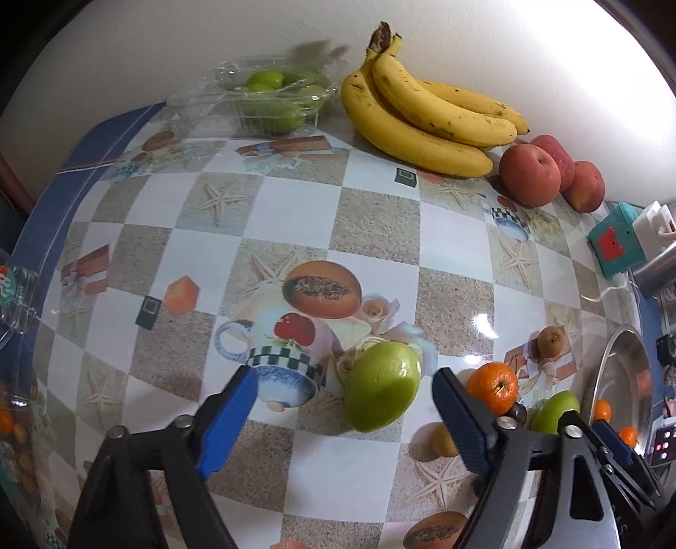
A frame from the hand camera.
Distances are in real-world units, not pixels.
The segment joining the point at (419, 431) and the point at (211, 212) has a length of 22.8 cm.
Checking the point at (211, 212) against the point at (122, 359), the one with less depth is the point at (122, 359).
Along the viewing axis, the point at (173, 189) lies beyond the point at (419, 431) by 4.2 cm.
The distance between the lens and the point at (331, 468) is 13.7 cm.
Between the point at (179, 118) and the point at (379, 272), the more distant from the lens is the point at (179, 118).
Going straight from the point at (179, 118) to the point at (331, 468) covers 42.7 cm.
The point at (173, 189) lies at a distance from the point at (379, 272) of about 20.4 cm.
